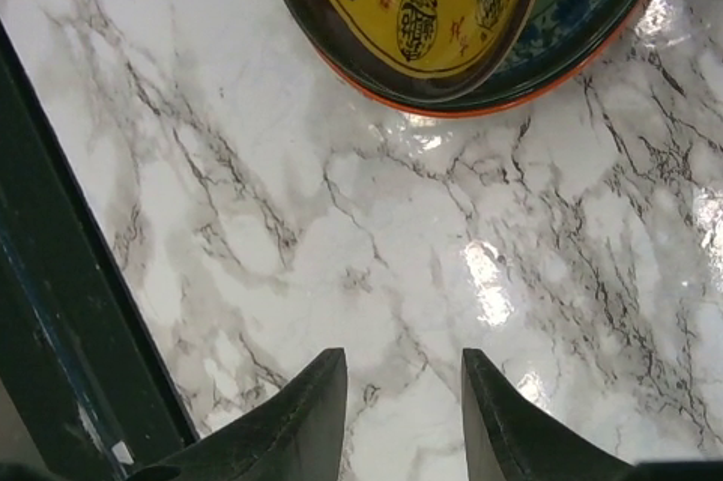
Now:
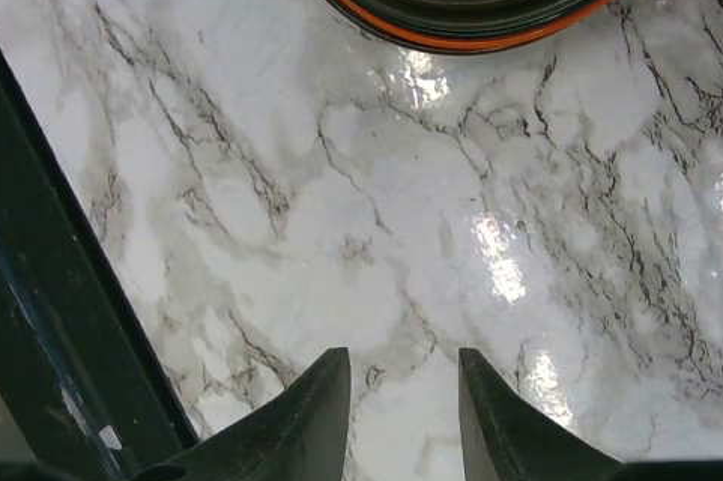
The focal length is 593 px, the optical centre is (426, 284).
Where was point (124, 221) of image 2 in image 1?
[144, 252]
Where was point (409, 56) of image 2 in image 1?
[404, 114]
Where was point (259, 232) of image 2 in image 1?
[269, 263]
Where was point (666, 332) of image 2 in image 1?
[628, 353]
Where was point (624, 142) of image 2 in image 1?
[589, 188]
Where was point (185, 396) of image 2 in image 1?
[196, 412]
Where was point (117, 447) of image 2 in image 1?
[129, 461]
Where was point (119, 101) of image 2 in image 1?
[145, 146]
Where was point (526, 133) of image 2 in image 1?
[506, 180]
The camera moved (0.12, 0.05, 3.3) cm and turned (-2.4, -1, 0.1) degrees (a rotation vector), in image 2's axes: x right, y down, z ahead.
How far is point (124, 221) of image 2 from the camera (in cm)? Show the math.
Same point in image 1: (144, 252)
Lens distortion: small
With the camera's turn undone = (144, 252) rotated by (2.4, 1, -0.1) degrees = (156, 228)
Parallax in x = 156 − 124 = 32 px
Pixels from centre = 156 − 426 = -270 px
Depth = (focal length × move right − pixels from centre × move ahead) / parallax = (593 × 0.12 − (-270) × 3.3) / 32 = (71.16 − (-891)) / 32 = 962.16 / 32 = 30.1 cm
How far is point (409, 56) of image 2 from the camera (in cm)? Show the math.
Same point in image 1: (404, 114)
Lens distortion: small
With the camera's turn undone = (404, 114) rotated by (2.4, 1, -0.1) degrees = (414, 87)
Parallax in y = 87 − 56 = 31 px
Pixels from centre = 87 − 284 = -197 px
Depth = (focal length × move down − pixels from centre × move ahead) / parallax = (593 × 0.05 − (-197) × 3.3) / 31 = (29.65 − (-650.1)) / 31 = 679.75 / 31 = 21.9 cm
